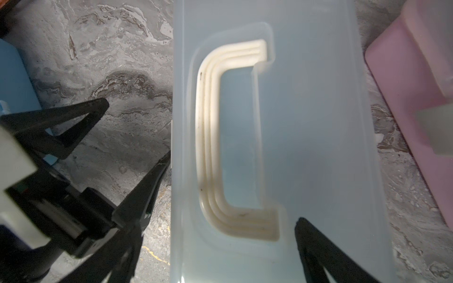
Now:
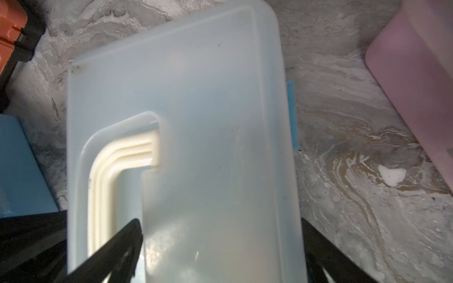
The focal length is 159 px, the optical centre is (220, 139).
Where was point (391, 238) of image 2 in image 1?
[372, 181]
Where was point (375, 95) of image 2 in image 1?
[369, 82]
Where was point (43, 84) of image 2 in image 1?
[60, 21]
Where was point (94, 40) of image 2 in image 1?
out of view
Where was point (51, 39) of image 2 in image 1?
out of view
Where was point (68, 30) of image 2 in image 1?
out of view
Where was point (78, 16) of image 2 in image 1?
out of view
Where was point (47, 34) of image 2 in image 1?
out of view
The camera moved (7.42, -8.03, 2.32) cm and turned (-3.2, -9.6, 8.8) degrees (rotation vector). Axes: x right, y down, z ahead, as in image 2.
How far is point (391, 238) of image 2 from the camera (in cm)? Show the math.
Match in image 1: (372, 181)
Lens distortion: small, but non-square pixels can throw off triangulation
Depth ≈ 15.1 cm
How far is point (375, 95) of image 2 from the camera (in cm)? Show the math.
Match in image 1: (369, 82)
Lens distortion: small
With the camera's turn undone = (369, 82) rotated by (3.2, 9.6, -8.8) degrees = (420, 29)
Shift in y = 29 − 95 = -66 px
Pixels from centre = 29 − 139 = -110 px
Depth = (focal length × move down − pixels from centre × move ahead) ÷ shift = (159 × (-8.03) − (-110) × 2.32) ÷ (-66) = (-1276.77 − (-255.2)) ÷ (-66) = -1021.57 ÷ (-66) = 15.5 cm
